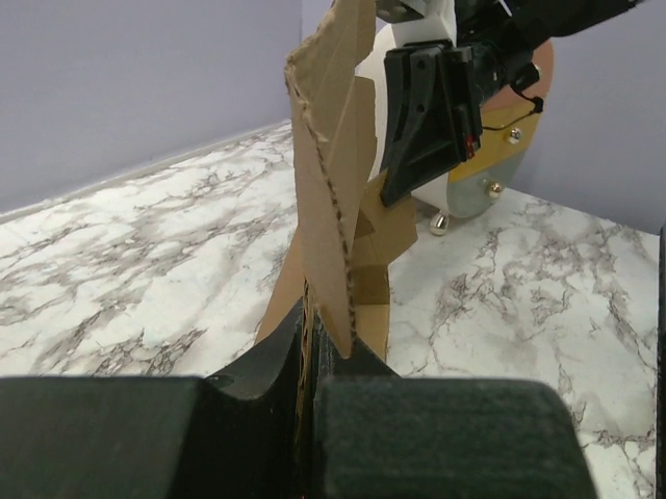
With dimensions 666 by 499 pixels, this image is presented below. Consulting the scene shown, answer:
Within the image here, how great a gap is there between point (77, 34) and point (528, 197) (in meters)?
0.711

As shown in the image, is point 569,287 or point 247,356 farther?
point 569,287

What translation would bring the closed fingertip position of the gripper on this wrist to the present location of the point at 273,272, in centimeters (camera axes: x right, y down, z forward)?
(-6.6, 0.2, 32.0)

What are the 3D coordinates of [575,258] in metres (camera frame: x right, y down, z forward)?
(0.325, 0.005, 0.551)

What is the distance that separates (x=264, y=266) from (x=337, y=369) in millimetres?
404

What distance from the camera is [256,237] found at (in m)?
0.524

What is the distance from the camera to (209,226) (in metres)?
0.535

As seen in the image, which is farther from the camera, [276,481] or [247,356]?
[247,356]

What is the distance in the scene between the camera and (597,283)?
1.665 ft

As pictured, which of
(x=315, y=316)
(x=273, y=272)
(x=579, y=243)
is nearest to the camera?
(x=315, y=316)

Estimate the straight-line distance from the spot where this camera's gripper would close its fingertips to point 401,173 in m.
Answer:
0.219

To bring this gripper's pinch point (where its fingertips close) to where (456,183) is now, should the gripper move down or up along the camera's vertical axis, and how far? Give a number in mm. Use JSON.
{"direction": "up", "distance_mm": 107}

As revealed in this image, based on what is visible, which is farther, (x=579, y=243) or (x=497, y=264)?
(x=579, y=243)

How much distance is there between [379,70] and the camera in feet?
1.664

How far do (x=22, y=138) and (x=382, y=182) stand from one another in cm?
48.6

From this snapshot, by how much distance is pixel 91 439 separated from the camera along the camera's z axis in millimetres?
31

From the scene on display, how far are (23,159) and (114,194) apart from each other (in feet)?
0.373

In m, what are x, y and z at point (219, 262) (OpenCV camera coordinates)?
(-0.137, 0.009, 0.475)

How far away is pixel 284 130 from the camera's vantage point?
0.852 m

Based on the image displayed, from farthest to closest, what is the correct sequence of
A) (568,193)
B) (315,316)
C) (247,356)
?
(568,193)
(315,316)
(247,356)

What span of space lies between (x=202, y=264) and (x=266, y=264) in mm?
74

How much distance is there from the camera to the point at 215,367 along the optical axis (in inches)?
14.02

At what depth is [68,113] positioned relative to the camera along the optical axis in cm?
55.3

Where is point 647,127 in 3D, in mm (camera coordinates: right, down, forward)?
(470, -193, 610)

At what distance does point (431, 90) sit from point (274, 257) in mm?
266

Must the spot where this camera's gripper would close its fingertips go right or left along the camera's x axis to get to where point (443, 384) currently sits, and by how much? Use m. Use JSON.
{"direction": "right", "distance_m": 0.016}

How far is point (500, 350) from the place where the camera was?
401 mm
